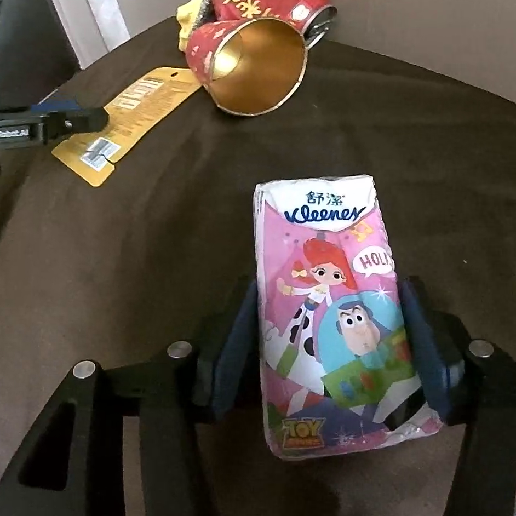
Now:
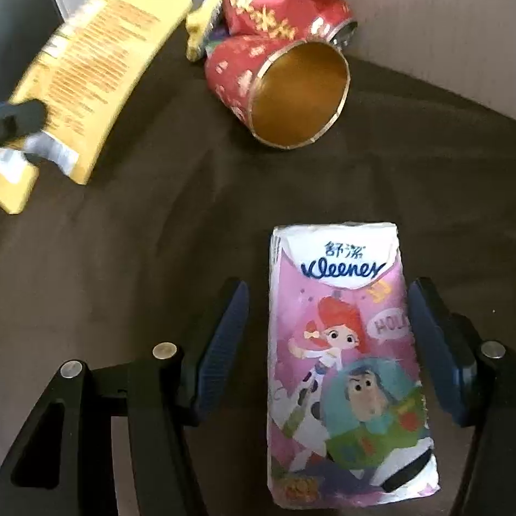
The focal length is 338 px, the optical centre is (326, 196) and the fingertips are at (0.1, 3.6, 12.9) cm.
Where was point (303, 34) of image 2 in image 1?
[284, 20]
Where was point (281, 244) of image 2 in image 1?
[264, 196]
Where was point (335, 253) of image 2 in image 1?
[316, 201]
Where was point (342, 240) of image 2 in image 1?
[322, 190]
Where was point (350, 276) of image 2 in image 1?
[333, 220]
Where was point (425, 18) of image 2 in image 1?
[399, 1]
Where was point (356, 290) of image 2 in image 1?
[339, 231]
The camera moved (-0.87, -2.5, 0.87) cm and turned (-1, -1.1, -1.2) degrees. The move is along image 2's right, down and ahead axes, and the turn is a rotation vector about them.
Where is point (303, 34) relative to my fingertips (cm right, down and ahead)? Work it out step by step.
In image 1: (284, 20)
Lens distortion: too large to triangulate
Depth by eye ≈ 22.4 cm
Right of the camera ≈ -1.7 cm
Down from the camera ≈ -11.7 cm
From the fingertips = (right, down, depth) - fingertips = (-1.7, -11.7, 22.4) - (0.1, 3.6, 12.9) = (-1.8, -15.3, 9.5) cm
Between the fingers? no
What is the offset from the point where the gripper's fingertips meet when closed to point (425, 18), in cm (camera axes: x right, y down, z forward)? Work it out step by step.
In image 1: (399, 1)
Lens distortion: too large to triangulate
Depth by eye ≈ 21.0 cm
Right of the camera ≈ 7.1 cm
Down from the camera ≈ -12.7 cm
From the fingertips = (right, down, depth) - fingertips = (7.1, -12.7, 21.0) - (0.1, 3.6, 12.9) = (7.0, -16.3, 8.1) cm
Between the fingers? no
